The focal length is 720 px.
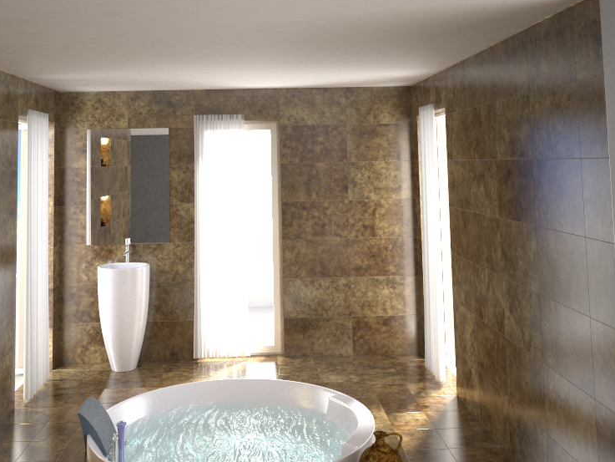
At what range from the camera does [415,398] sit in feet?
19.1

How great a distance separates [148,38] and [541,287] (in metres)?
2.51

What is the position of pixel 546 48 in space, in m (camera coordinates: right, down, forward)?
(1.23, -0.92, 3.63)

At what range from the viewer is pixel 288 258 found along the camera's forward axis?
22.7ft

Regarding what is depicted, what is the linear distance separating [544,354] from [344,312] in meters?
3.10

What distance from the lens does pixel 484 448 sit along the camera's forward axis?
4.87m

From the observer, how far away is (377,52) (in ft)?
15.1

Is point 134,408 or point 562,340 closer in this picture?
point 562,340

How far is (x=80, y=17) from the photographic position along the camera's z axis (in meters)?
3.27

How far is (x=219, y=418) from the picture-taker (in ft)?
16.9

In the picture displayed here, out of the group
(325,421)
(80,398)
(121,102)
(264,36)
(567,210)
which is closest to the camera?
(567,210)

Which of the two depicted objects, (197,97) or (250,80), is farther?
(197,97)

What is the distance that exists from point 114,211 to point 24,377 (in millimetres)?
1661

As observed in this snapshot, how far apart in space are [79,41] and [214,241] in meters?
3.14

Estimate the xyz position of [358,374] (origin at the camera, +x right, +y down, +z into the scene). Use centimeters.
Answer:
(42, 118, 644)

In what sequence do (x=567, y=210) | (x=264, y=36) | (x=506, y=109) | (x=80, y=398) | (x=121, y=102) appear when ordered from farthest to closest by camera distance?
(x=121, y=102)
(x=80, y=398)
(x=506, y=109)
(x=264, y=36)
(x=567, y=210)

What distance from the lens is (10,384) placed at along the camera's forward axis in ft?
18.2

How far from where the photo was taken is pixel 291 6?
3.15 m

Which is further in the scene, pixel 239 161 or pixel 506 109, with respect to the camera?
pixel 239 161

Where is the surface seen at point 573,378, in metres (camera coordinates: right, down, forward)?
(1.26, 0.68, 3.69)

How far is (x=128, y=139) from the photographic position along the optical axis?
669 centimetres

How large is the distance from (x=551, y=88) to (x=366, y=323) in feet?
12.4

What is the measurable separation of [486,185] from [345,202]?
225 cm
